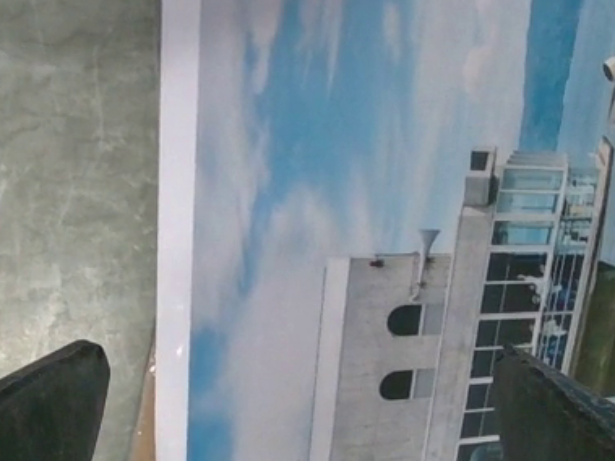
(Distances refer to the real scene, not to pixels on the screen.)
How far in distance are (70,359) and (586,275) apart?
1.002ft

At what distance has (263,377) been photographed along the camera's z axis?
0.324 metres

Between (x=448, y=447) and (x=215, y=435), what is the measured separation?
0.129 m

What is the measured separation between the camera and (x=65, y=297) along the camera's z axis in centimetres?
29.2

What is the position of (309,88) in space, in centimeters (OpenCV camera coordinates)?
(0.1, -5.9, 29.6)

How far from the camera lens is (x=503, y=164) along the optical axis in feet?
1.099

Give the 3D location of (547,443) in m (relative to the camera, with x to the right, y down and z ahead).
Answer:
(0.039, 0.035, 0.110)

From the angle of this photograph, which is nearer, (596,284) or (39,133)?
(39,133)

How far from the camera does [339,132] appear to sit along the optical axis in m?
0.306

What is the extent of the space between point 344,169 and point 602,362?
0.197 meters

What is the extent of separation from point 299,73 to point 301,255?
78mm

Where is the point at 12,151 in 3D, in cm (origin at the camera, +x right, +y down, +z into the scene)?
(-11.3, -3.0, 27.2)

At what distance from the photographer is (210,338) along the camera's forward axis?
31.1cm

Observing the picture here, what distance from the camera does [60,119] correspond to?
0.901 ft

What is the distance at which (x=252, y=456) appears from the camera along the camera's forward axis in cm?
33.3

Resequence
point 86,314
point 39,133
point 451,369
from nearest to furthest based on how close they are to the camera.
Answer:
1. point 39,133
2. point 86,314
3. point 451,369

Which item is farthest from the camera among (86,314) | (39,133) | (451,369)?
(451,369)

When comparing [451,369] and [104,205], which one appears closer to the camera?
[104,205]

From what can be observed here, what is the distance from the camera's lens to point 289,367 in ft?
1.073

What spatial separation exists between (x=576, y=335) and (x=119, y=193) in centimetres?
25.1

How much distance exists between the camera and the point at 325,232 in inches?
12.41

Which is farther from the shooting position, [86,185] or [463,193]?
[463,193]

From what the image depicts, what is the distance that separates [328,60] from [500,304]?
0.152m
